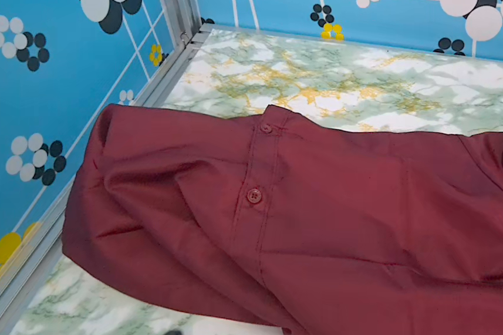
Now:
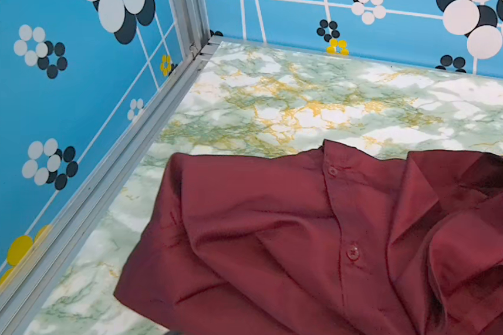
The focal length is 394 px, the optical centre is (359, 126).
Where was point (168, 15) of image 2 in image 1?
[156, 3]
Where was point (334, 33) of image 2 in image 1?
[328, 18]
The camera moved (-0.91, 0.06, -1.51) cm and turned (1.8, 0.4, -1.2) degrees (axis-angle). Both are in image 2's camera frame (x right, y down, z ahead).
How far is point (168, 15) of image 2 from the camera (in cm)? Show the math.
In image 1: (156, 3)
Lens distortion: small, but non-square pixels can throw off triangulation
Depth ≈ 60.7 cm
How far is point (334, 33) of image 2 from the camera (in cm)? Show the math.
In image 1: (328, 18)
Lens distortion: small, but non-square pixels can throw off triangulation
Depth ≈ 65.1 cm
